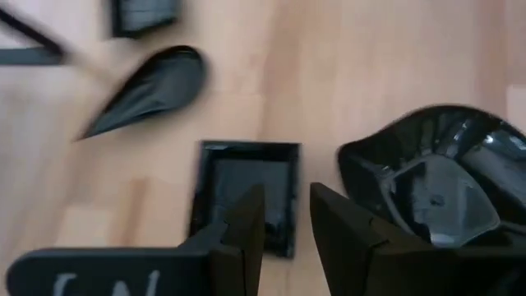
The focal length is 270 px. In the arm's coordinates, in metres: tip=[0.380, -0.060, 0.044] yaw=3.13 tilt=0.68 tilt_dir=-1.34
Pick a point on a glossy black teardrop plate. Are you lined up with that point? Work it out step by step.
Glossy black teardrop plate: at (159, 90)
Spot straight below the gripper: (298, 207)
Error right in the image ≈ -0.091 m
Error up in the image ≈ 0.080 m
Image right, in the arm's axes = (cos(yaw), sin(yaw)) = (cos(3.13), sin(3.13)) = (-1.000, 0.012)
Image up, in the arm's axes = (-sin(yaw), cos(yaw)) = (-0.012, -1.000)
Move = error right × image right + error up × image up = -0.091 × (-1.000, 0.012) + 0.080 × (-0.012, -1.000) = (0.090, -0.081) m
Goal = tip + move = (0.380, -0.060) + (0.090, -0.081) = (0.470, -0.141) m
Distance to move = √(0.090² + (-0.081)²) = 0.121 m
Lined up (within 0.02 m)? 0.121 ≥ 0.02, so no
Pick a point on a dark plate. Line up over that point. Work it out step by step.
Dark plate: at (240, 164)
Spot straight below the gripper: (298, 207)
Error right in the image ≈ -0.033 m
Error up in the image ≈ 0.026 m
Image right, in the arm's axes = (cos(yaw), sin(yaw)) = (cos(3.13), sin(3.13)) = (-1.000, 0.012)
Image up, in the arm's axes = (-sin(yaw), cos(yaw)) = (-0.012, -1.000)
Move = error right × image right + error up × image up = -0.033 × (-1.000, 0.012) + 0.026 × (-0.012, -1.000) = (0.033, -0.026) m
Goal = tip + move = (0.380, -0.060) + (0.033, -0.026) = (0.413, -0.086) m
Distance to move = √(0.033² + (-0.026)²) = 0.042 m
Lined up before the move (within 0.02 m)? 0.042 ≥ 0.02, so no
